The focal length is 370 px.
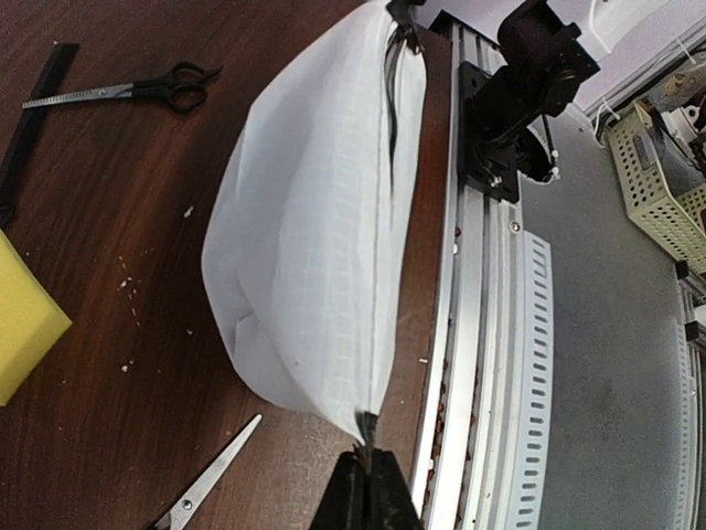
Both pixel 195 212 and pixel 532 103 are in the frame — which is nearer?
pixel 195 212

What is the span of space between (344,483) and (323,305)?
0.138ft

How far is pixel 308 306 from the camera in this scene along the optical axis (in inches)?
3.48

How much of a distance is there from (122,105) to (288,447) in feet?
0.874

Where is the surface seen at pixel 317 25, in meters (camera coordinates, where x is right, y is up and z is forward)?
(-0.048, 0.262, 0.328)

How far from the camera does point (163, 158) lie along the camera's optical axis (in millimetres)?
221

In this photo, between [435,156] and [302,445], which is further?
[435,156]

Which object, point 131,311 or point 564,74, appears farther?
point 564,74

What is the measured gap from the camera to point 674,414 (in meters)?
0.369

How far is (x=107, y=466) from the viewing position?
0.152 m

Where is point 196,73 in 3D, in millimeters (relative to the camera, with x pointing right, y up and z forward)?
(-136, 165, 252)

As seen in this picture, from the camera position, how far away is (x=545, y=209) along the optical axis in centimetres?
36.1

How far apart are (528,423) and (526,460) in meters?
0.031

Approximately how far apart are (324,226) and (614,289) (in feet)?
1.382

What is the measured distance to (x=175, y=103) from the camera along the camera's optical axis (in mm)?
236

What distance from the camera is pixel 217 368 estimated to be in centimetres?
19.6

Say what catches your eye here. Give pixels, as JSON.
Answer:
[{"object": "black comb", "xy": [28, 122]}]

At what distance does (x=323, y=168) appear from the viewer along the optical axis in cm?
9.9
